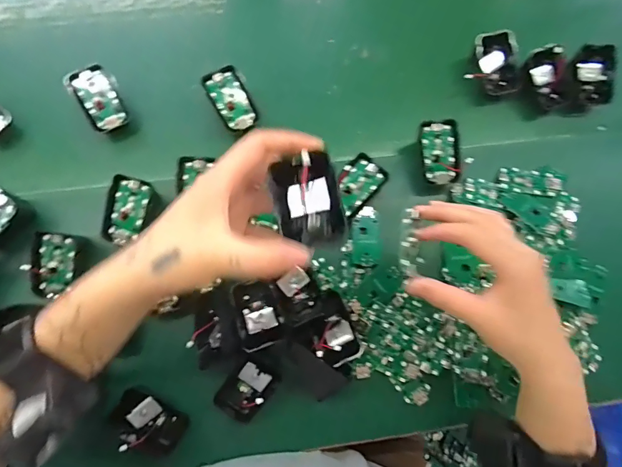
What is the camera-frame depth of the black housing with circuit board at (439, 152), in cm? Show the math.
Edges: (436, 121), (443, 185)
Real span across the line of sight ≈ 7.1 cm
Span in the image = √((443 − 436)² + (185 − 121)²) = 64 px
Focal length ≈ 390 px
Distance = focal length × real span ÷ span in the image = 390 × 7.1 ÷ 64 = 43.3 cm
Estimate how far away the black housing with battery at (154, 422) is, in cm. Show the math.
Edges: (113, 409), (176, 446)
Real span across the line of sight ≈ 6.9 cm
Span in the image = √((176 − 113)² + (446 − 409)²) = 73 px
Distance = focal length × real span ÷ span in the image = 390 × 6.9 ÷ 73 = 36.9 cm
